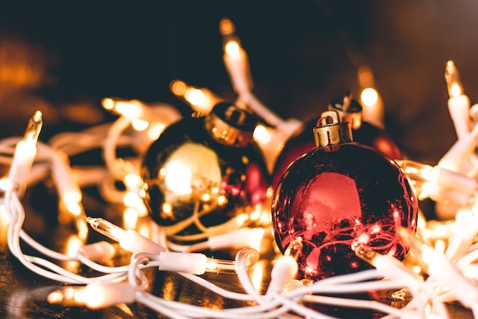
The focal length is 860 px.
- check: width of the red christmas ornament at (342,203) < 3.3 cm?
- No.
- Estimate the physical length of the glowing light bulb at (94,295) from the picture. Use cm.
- 3.3 cm.
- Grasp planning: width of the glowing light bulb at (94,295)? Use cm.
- 0.9 cm.
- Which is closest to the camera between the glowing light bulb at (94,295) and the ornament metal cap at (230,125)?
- The glowing light bulb.
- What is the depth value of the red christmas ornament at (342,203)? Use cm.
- 36.1 cm.
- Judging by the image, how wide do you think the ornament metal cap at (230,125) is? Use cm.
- 1.9 cm.
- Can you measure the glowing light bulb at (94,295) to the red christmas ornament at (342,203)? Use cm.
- 11.1 cm.
